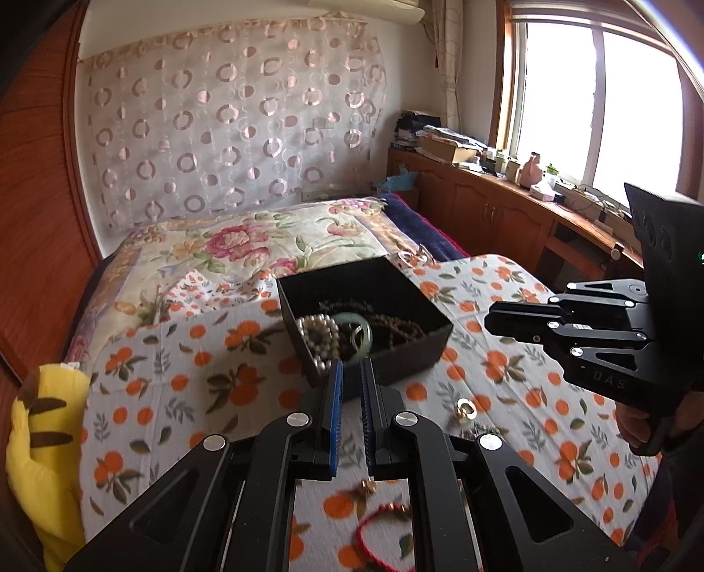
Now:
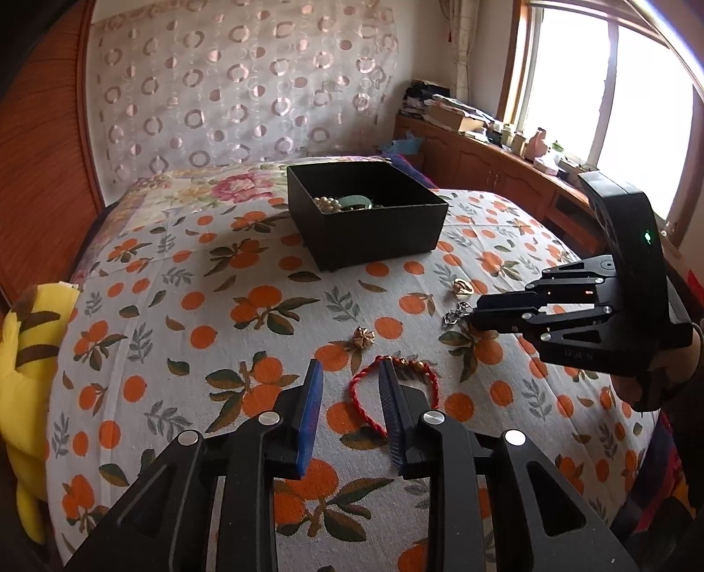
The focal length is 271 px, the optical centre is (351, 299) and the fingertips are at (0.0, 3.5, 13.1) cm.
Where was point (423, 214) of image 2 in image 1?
[425, 344]
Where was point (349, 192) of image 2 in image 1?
[346, 295]
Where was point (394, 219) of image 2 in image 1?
[396, 359]
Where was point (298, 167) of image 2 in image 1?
[288, 277]
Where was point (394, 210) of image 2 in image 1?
[396, 352]
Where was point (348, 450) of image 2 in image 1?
out of view
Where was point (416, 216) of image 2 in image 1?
[419, 348]
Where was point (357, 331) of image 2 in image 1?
[360, 482]
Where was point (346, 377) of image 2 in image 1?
[353, 524]
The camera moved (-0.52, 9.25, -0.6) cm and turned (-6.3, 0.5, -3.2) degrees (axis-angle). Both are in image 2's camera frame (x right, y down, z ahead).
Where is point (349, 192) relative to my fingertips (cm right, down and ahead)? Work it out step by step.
Same point in image 1: (346, 295)
Lens distortion: too large to triangulate
Depth ≈ 31.6 cm
Right of the camera ≈ -0.3 cm
Down from the camera ≈ -13.3 cm
Offset = (right, down, depth) − fingertips = (-0.3, -13.3, 31.6) − (0.0, 3.5, 13.1) = (-0.3, -16.8, 18.5) cm
Is that point where the fingertips would close? no
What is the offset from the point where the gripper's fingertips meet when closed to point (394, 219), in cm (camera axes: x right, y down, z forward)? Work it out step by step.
Same point in image 1: (396, 359)
Lens distortion: small
Without the rotation = (396, 359) rotated by (6.3, -0.5, 3.2) degrees = (390, 331)
Parallax in y = 331 − 219 = 112 px
Pixels from centre = 331 − 299 = 32 px
Depth = (focal length × move down − pixels from centre × move ahead) ÷ parallax = (271 × 9.25 − 32 × (-0.6)) ÷ 112 = (2506.75 − (-19.2)) ÷ 112 = 2525.95 ÷ 112 = 22.6 cm
Right of the camera ≈ 3.7 cm
Down from the camera ≈ -6.9 cm
Offset = (right, down, depth) − fingertips = (3.7, -6.9, 22.6) − (0.0, 3.5, 13.1) = (3.7, -10.4, 9.5) cm
Is that point where the fingertips would close? no
